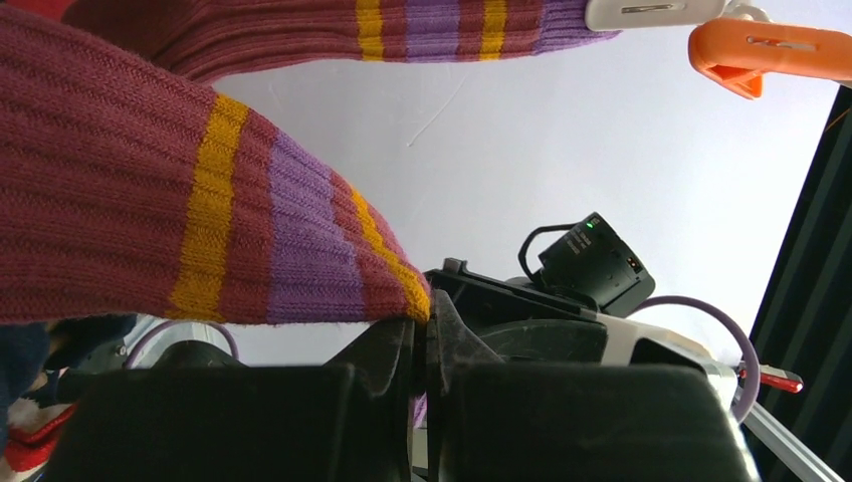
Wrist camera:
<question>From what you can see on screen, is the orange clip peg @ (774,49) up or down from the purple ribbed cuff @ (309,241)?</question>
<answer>Up</answer>
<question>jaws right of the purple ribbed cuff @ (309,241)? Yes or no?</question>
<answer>Yes</answer>
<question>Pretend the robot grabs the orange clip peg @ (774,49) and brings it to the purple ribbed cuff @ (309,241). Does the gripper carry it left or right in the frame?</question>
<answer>Left</answer>
